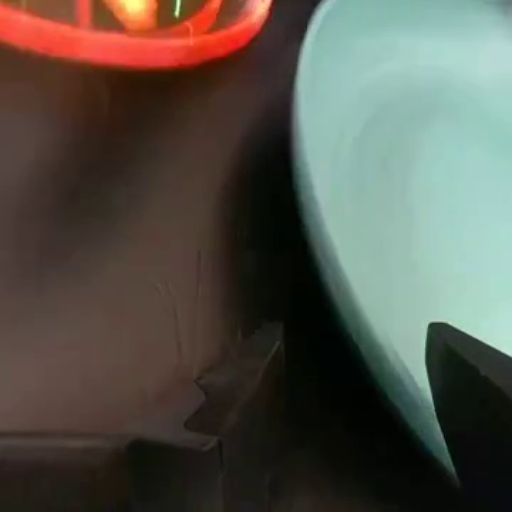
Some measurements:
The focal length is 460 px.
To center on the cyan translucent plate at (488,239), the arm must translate right.
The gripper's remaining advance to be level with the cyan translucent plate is 8.2 centimetres.
